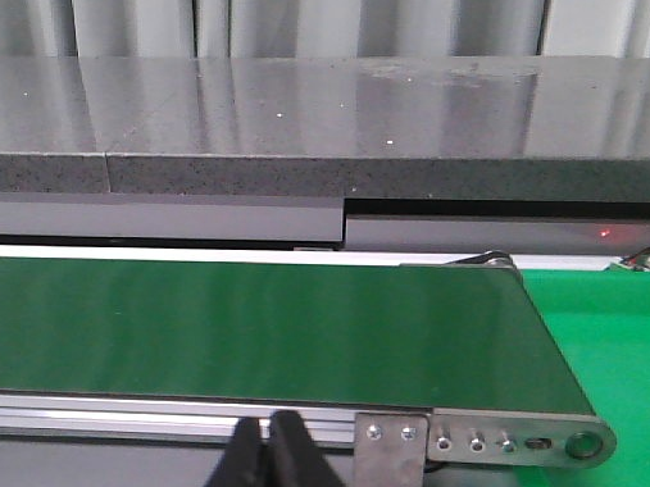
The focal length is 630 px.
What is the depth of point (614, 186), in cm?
54.7
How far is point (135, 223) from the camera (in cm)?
62.4
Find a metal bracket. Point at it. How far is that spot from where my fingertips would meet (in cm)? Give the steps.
Where the fingertips would meet: at (278, 463), depth ~ 11.7 cm
Metal bracket: at (390, 440), depth ~ 29.8 cm
Forward = object depth - fingertip depth = 29.8 - 11.7 = 18.1 cm
Right of the fingertips ~ 5.7 cm
Down from the fingertips ~ 3.9 cm
Straight-line distance = sqrt(forward**2 + right**2 + down**2) = sqrt(18.1**2 + 5.7**2 + 3.9**2) = 19.4 cm
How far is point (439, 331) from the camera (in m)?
0.350
